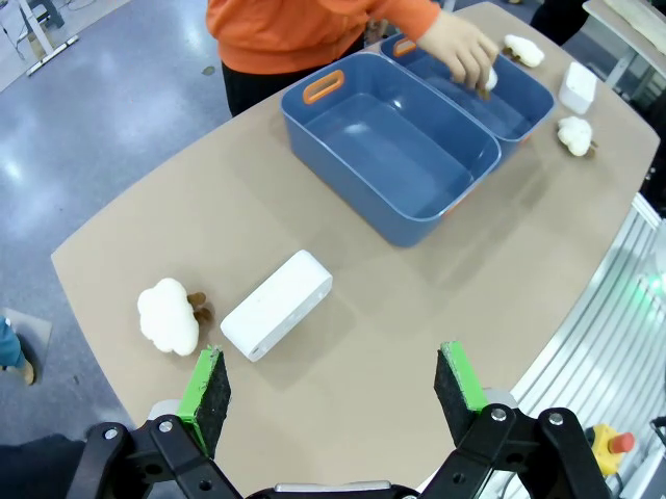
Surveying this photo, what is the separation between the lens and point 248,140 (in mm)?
582

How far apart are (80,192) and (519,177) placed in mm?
1889

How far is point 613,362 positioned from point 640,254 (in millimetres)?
293

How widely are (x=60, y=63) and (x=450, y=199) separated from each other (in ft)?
9.925

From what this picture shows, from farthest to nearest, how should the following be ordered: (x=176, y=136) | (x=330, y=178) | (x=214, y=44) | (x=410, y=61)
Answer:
(x=214, y=44) → (x=176, y=136) → (x=410, y=61) → (x=330, y=178)

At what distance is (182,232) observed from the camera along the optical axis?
516mm

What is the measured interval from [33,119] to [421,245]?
2.634 metres

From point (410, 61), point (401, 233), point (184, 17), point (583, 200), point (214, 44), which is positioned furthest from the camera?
point (184, 17)

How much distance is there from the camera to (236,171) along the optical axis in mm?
558

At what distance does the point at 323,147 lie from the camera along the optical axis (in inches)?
18.44

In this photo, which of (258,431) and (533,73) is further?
(533,73)

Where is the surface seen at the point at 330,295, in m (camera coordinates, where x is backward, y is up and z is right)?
(-0.486, -0.053, -0.003)

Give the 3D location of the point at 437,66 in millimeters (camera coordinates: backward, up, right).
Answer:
(-658, 371, 206)

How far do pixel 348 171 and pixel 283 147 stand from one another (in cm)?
16.6

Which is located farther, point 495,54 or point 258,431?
point 495,54

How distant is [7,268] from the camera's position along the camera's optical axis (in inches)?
55.46

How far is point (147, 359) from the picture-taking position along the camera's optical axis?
0.444 m

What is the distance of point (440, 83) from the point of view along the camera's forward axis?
2.116 ft

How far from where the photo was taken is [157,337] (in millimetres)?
416

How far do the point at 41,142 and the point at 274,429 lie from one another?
2.327 metres

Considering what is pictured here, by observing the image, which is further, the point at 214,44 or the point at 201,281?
the point at 214,44

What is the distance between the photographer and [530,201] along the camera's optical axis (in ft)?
1.824

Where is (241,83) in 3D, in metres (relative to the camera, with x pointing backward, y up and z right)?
(-0.744, 0.371, -0.196)
